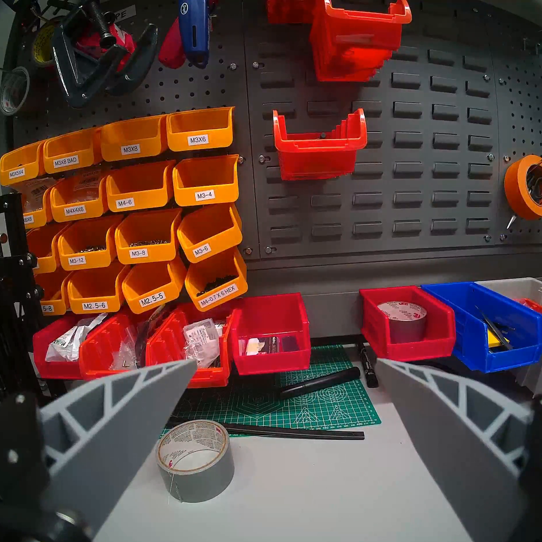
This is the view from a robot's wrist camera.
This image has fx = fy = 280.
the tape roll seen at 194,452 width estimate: 8.1 centimetres
